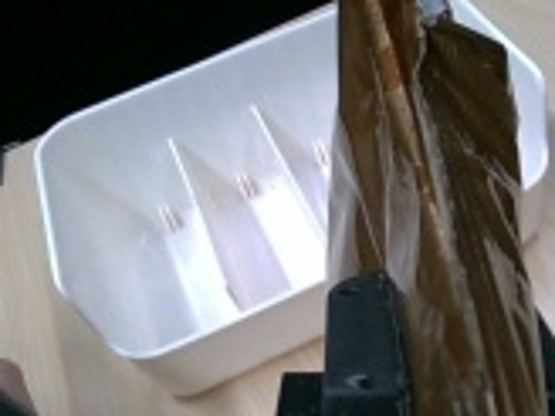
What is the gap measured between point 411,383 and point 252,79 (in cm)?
35.6

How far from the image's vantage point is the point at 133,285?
42.1 cm

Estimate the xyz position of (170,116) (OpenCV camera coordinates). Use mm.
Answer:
(-57, -49, 418)

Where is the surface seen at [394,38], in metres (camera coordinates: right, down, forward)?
(0.014, -0.019, 0.086)

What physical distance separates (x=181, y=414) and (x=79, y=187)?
0.136 meters

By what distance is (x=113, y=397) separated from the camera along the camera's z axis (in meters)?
0.385

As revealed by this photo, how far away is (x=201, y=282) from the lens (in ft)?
1.403

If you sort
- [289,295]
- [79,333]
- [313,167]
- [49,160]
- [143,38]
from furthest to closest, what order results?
1. [143,38]
2. [313,167]
3. [79,333]
4. [49,160]
5. [289,295]

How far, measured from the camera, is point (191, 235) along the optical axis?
45.1cm

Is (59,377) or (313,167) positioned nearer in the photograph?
(59,377)

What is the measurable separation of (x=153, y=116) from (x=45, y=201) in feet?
0.275

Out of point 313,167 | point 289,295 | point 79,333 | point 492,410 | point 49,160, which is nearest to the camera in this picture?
point 492,410

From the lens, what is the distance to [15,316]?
449 mm

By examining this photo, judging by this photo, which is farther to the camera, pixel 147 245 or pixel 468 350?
pixel 147 245

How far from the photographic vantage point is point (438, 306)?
7.1cm

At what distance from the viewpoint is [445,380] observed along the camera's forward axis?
0.225 ft

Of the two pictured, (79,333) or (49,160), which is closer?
(49,160)

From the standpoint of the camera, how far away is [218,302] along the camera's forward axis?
414mm

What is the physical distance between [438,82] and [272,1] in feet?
3.906

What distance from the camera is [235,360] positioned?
1.156 ft

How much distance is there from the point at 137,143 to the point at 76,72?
83.8cm

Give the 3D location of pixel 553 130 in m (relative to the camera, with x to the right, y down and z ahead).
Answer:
(0.166, -0.047, 0.436)

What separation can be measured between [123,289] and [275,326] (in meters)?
0.108
